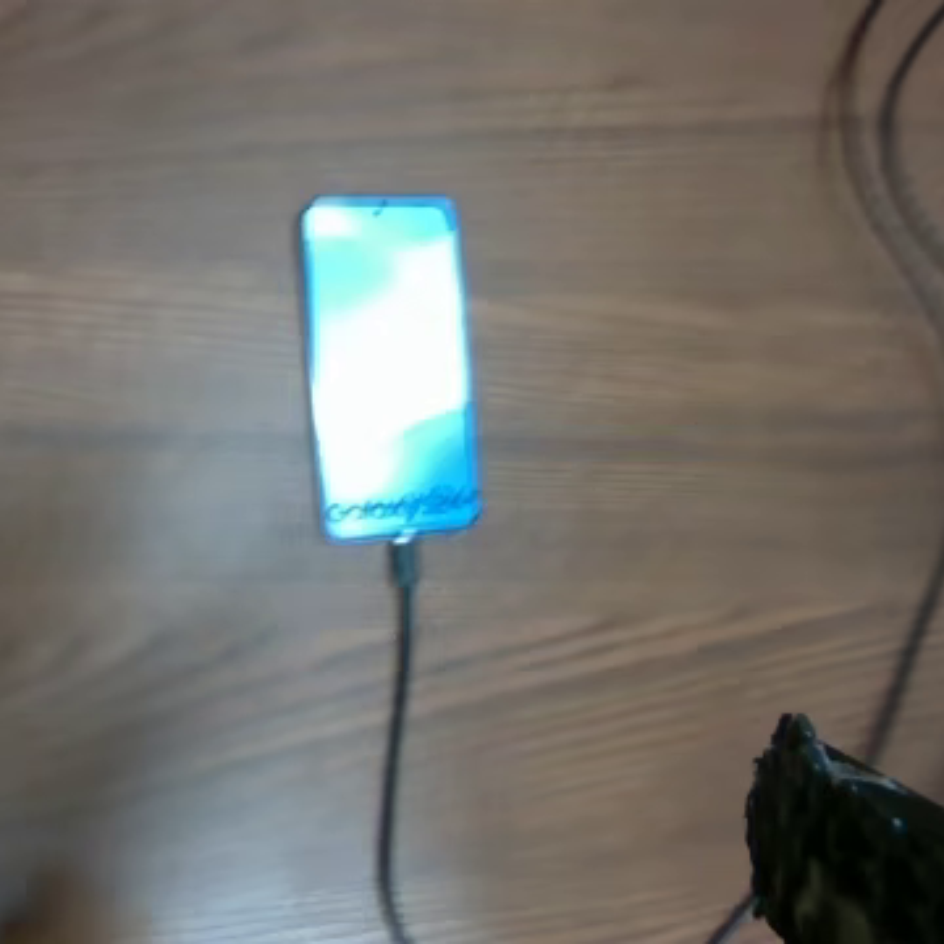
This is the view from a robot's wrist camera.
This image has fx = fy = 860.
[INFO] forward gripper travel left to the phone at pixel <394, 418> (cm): 30
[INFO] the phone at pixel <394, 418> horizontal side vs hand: right
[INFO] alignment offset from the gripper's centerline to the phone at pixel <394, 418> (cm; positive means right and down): (1, 8)
